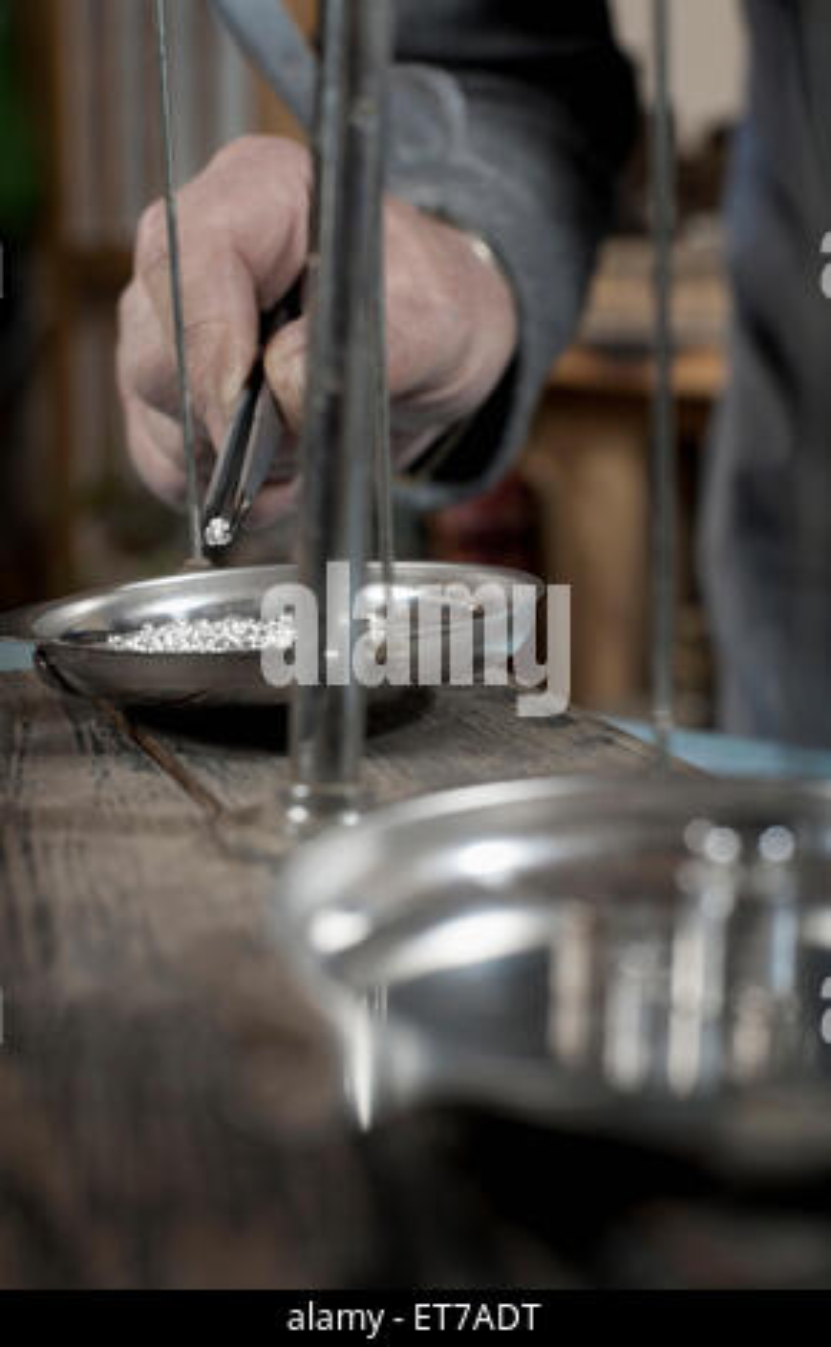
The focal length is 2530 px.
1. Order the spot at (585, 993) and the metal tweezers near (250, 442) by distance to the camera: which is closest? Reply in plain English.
The spot at (585, 993) is nearer the lens.
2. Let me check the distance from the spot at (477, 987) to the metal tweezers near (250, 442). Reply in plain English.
They're about 228 mm apart.
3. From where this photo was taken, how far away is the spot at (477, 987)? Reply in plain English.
472 mm or so.
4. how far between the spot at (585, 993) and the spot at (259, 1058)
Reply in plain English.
It comes to 62 mm.
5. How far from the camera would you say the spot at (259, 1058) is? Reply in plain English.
It's roughly 457 mm from the lens.
